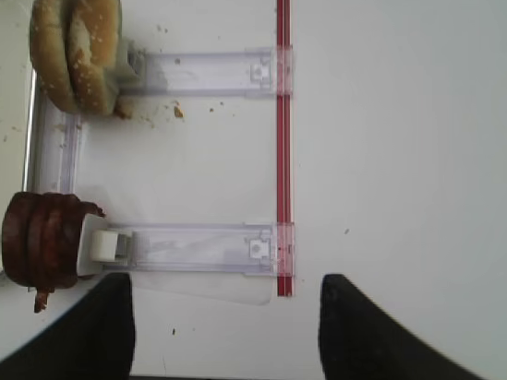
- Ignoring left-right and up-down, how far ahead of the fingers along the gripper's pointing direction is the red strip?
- Approximately 281 millimetres
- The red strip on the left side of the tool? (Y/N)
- N
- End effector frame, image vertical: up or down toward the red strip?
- Up
